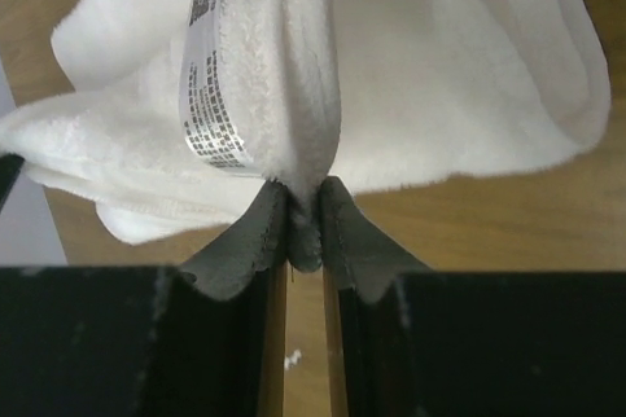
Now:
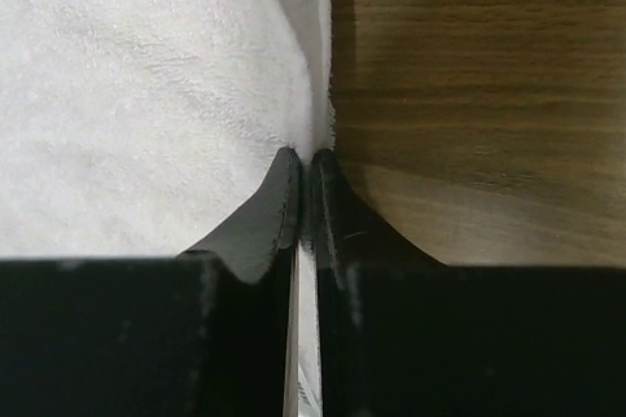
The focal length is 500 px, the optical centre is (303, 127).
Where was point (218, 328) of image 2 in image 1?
on the gripper
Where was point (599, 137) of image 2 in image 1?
out of view
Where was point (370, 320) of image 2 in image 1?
on the gripper
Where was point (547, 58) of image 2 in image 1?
out of view
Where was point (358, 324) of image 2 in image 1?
on the gripper
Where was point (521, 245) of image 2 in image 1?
out of view
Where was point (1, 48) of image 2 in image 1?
hidden
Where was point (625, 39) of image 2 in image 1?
out of view
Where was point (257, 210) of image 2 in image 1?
on the gripper
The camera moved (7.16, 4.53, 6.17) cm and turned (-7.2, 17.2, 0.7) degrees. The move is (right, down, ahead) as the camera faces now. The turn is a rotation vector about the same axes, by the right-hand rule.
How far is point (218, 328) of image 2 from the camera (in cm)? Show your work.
Same point in image 1: it moves with the camera, so can't triangulate
Estimated depth ~ 3.6 cm
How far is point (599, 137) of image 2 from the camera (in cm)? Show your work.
Same point in image 1: out of view, so can't triangulate
Estimated depth ~ 11.7 cm
